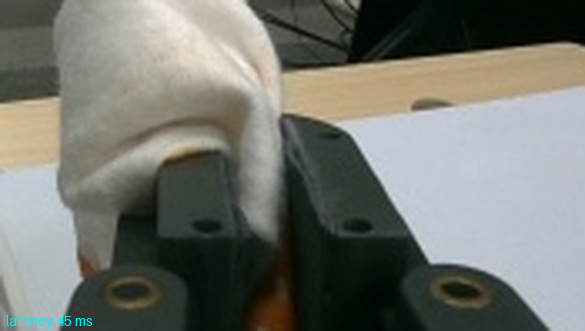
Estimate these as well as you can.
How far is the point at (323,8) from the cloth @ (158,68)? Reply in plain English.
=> Roughly 2.147 m in a straight line.
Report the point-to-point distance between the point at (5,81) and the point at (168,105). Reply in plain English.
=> About 1.723 m.
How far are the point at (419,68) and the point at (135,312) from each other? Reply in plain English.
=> Around 0.628 m, point to point.
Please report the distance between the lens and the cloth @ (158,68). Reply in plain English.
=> Maybe 0.095 m.
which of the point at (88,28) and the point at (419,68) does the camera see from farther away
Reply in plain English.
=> The point at (419,68) is further.
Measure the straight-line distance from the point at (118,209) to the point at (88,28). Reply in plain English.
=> Somewhere around 0.028 m.
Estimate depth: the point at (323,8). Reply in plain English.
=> Looks like 2.189 m.
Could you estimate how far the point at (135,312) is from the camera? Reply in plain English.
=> It's 0.067 m away.
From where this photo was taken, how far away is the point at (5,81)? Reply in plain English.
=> Depth: 1.668 m.
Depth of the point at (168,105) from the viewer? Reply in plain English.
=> Around 0.095 m.
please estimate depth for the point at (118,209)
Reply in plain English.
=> It's 0.096 m away.
